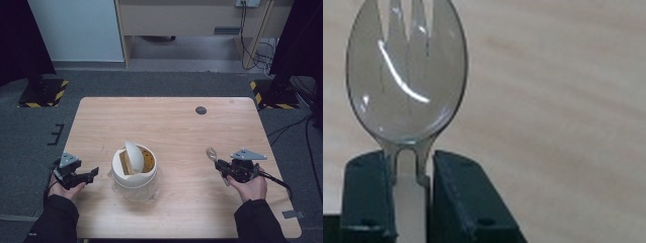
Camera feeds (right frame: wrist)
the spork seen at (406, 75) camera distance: 97 mm
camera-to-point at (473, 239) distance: 73 mm
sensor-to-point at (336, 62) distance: 249 mm
